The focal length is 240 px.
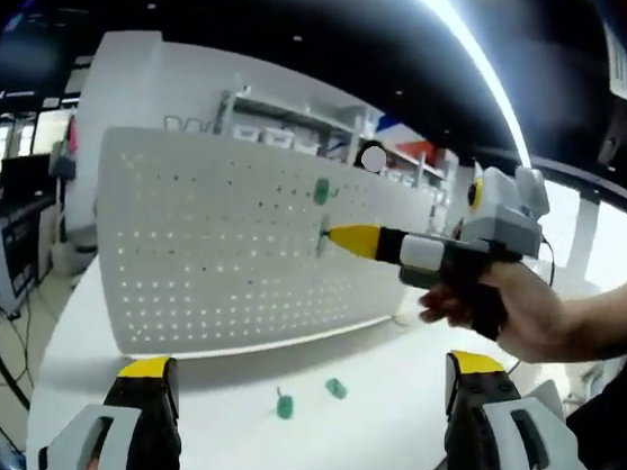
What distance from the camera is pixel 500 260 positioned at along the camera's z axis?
0.444 feet

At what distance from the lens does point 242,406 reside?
28.3 centimetres

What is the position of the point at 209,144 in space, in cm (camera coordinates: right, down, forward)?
(-13.7, -12.2, 28.2)

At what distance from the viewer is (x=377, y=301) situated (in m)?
0.59

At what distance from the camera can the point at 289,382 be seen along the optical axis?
35.7 centimetres

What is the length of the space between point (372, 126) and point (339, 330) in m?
3.02

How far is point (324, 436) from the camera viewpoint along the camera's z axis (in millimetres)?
255

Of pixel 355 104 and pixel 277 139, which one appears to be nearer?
pixel 277 139

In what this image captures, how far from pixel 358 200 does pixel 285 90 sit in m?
2.88

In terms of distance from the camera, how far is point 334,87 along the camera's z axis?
9.786 feet

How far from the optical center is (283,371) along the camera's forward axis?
0.38 meters

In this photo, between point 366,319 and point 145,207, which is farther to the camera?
point 366,319

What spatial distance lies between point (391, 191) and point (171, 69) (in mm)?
2832

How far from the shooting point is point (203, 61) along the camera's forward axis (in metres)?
2.01

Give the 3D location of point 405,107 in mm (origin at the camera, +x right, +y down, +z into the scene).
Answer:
(1462, -2035, 3206)

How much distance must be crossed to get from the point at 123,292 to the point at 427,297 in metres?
0.39

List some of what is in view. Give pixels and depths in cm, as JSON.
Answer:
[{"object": "white tabletop", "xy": [316, 443], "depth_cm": 24.1}, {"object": "white pegboard", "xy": [215, 252], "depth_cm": 33.1}]

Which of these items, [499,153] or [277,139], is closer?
[277,139]
